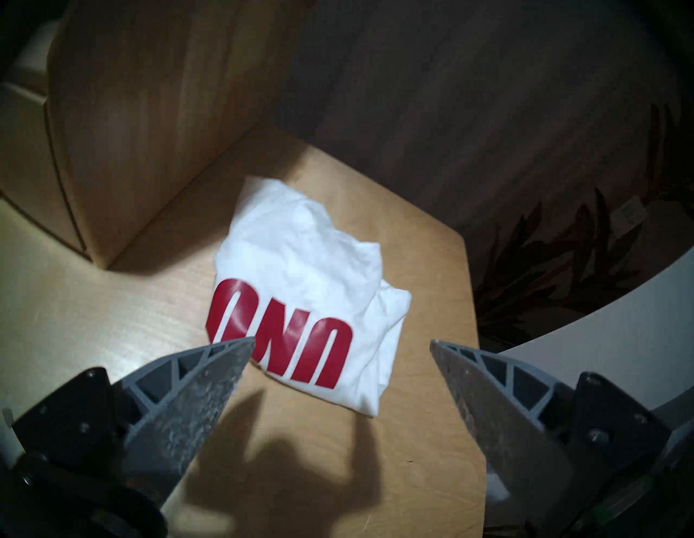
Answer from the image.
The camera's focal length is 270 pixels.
Q1. How far does the camera sit from point (378, 98)? Round it.
A1. Its depth is about 81 cm.

Q2. How far does the camera sit from point (111, 101)? Round it.
A2. Its depth is about 12 cm.

Q3. How far does the camera sit from point (307, 430)? Round it.
A3. Its depth is about 22 cm.

Q4. How far does the camera sit from point (415, 117)? Round it.
A4. Its depth is about 83 cm.

Q5. How far does the camera sit from point (270, 222)? Round it.
A5. Its depth is about 27 cm.

Q6. How far does the camera sit from point (465, 135)? Round it.
A6. Its depth is about 84 cm.

Q7. camera to point (245, 497) distance pls
Round it.
A7. The depth is 17 cm.

